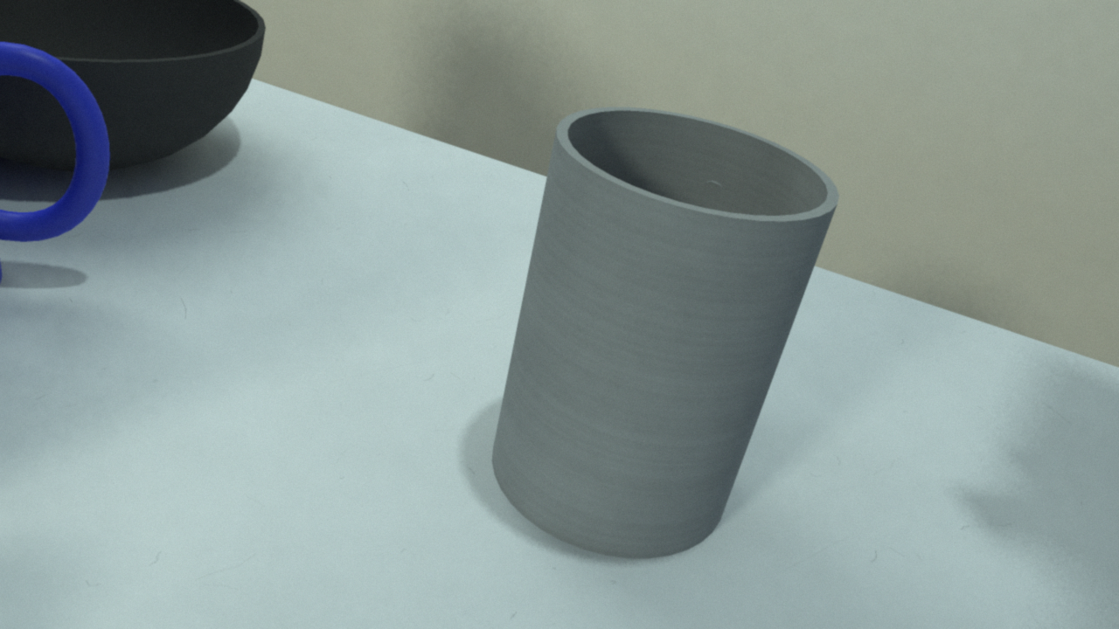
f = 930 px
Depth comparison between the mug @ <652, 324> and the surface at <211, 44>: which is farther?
the surface at <211, 44>
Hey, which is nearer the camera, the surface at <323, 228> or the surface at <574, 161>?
the surface at <574, 161>
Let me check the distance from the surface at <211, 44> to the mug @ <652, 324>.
34.5 cm
